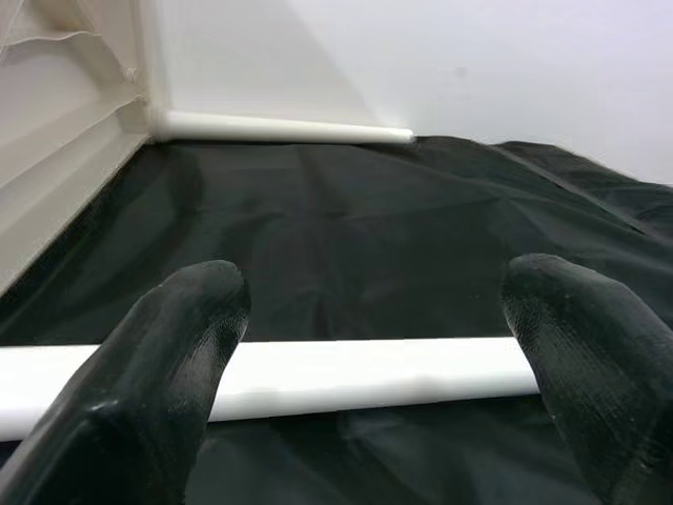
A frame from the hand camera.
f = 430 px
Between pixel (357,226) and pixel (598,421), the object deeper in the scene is pixel (357,226).
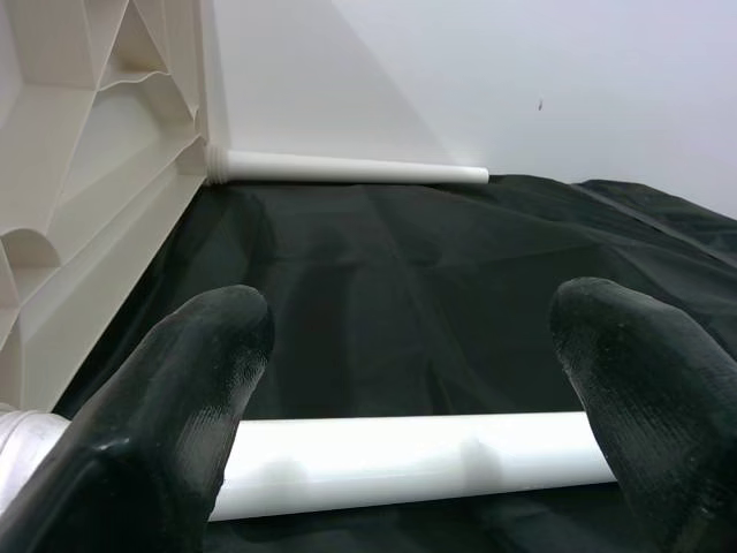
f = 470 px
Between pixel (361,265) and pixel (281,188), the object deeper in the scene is pixel (281,188).
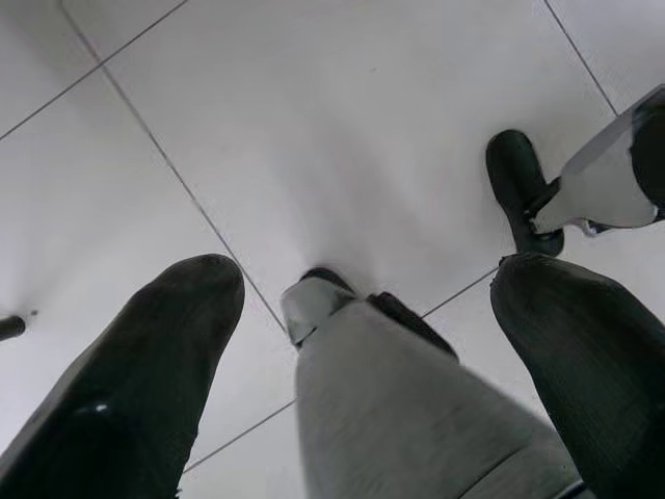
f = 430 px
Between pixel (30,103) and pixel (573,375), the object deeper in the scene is pixel (30,103).
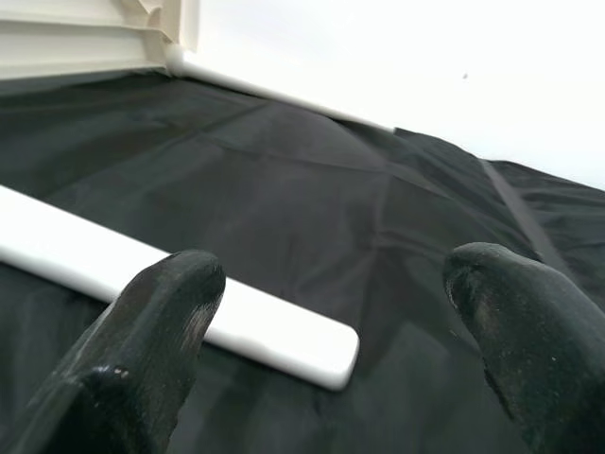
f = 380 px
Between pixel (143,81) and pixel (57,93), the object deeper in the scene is pixel (143,81).
